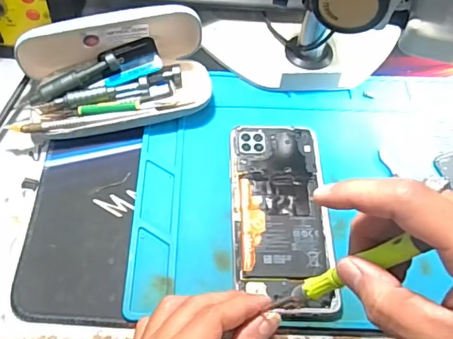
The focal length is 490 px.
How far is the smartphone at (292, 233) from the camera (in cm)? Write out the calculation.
Opposite edges: (275, 126), (290, 317)
Actual size parallel to the image plane: about 15.0 cm
Size in pixels = sqrt((290 - 275)^2 + (317 - 126)^2) = 192 px
Distance from the camera = focal length * actual size / size in pixels = 490 * 15.0 / 192 = 38.3 cm
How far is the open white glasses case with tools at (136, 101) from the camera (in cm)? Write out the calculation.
Opposite edges: (8, 128), (212, 91)
Actual size parallel to the image plane: about 18.2 cm
Size in pixels = sqrt((212 - 8)^2 + (128 - 91)^2) = 207 px
Distance from the camera = focal length * actual size / size in pixels = 490 * 18.2 / 207 = 43.1 cm
